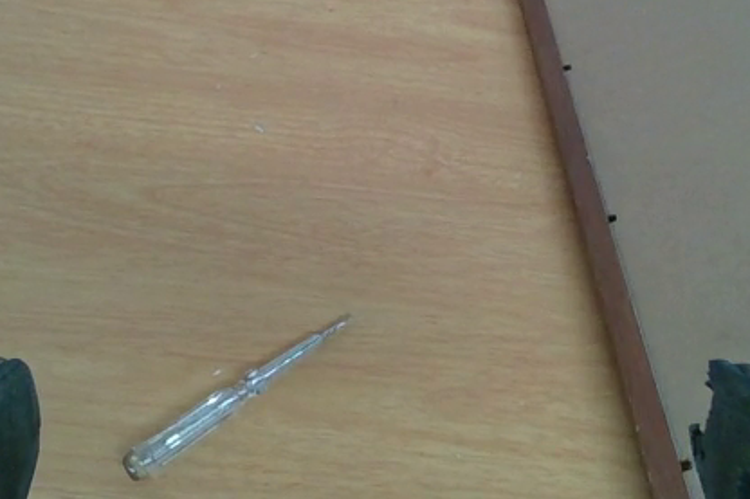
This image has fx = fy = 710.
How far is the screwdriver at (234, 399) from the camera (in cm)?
34.0
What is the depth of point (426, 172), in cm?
43.7
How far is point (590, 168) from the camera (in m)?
0.444
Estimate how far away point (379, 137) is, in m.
0.448
